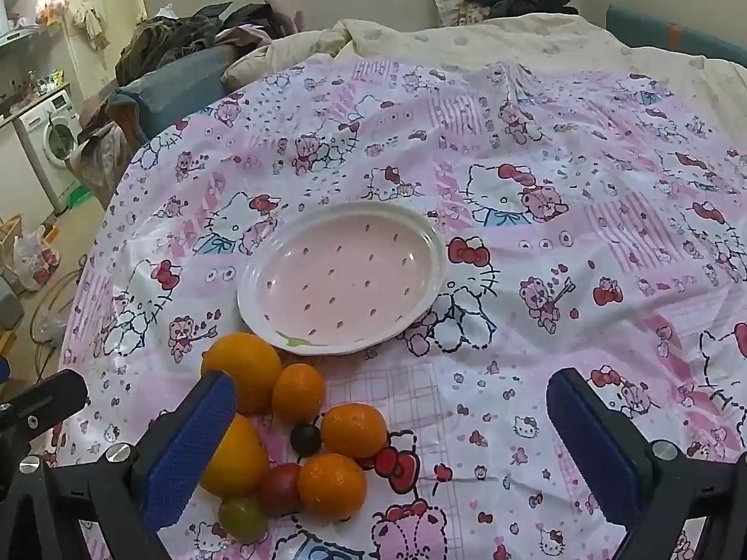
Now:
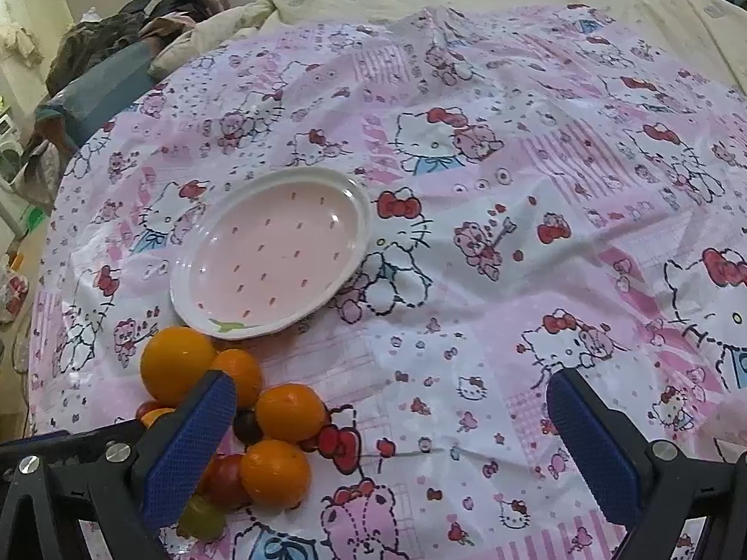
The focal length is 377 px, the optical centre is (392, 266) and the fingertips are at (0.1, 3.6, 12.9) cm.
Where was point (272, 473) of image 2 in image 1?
[336, 484]
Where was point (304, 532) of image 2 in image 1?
[353, 544]
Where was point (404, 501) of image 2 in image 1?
[455, 522]
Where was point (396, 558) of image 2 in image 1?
out of view
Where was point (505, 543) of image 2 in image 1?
out of view
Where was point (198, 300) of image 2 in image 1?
[265, 311]
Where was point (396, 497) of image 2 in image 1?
[448, 518]
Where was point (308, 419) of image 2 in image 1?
[372, 438]
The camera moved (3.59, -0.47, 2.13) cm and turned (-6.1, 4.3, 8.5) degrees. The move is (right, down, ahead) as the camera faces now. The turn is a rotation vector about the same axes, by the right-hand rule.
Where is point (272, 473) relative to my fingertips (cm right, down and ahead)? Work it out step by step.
Same point in image 1: (336, 484)
Lens distortion: too large to triangulate
Estimated depth ~ 17.8 cm
Right of the camera ~ -6.7 cm
Down from the camera ~ 11.4 cm
Offset = (right, down, depth) - fingertips = (-6.7, 11.4, 17.8) - (0.1, 3.6, 12.9) = (-6.8, 7.8, 4.9) cm
If I closed now, would that point be between the fingertips? no
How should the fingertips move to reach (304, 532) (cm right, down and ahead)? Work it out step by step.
Same point in image 1: (353, 544)
Lens distortion: too large to triangulate
Estimated depth ~ 17.0 cm
Right of the camera ~ -5.0 cm
Down from the camera ~ 15.1 cm
Offset = (right, down, depth) - fingertips = (-5.0, 15.1, 17.0) - (0.1, 3.6, 12.9) = (-5.1, 11.5, 4.1) cm
If I closed now, would that point be between the fingertips? no
